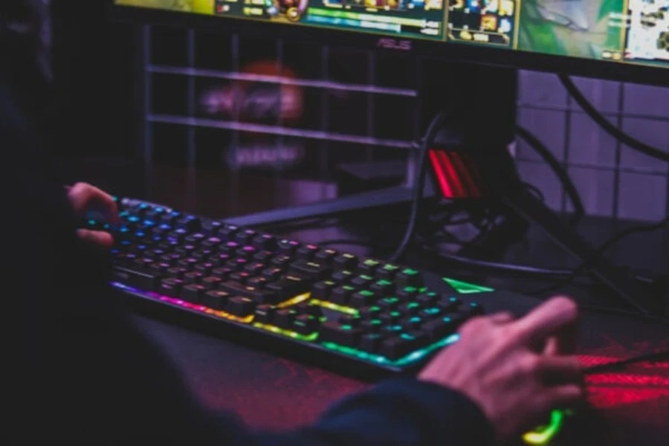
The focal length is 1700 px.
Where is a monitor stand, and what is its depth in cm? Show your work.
Location: (494, 162)
Opposite edges: (230, 218), (664, 305)
Apparent size = √((664 - 230)² + (305 - 218)²) = 443 px
Physical size ≈ 45.8 cm
Depth = focal length · physical size / apparent size = 1700 · 45.8 / 443 = 175.8 cm
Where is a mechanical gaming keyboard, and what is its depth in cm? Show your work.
Location: (288, 291)
Opposite edges: (85, 222), (457, 335)
Apparent size = √((457 - 85)² + (335 - 222)²) = 389 px
Physical size ≈ 33.7 cm
Depth = focal length · physical size / apparent size = 1700 · 33.7 / 389 = 147.3 cm
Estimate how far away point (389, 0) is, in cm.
171.7
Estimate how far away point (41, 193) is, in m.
1.096
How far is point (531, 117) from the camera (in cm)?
190.5
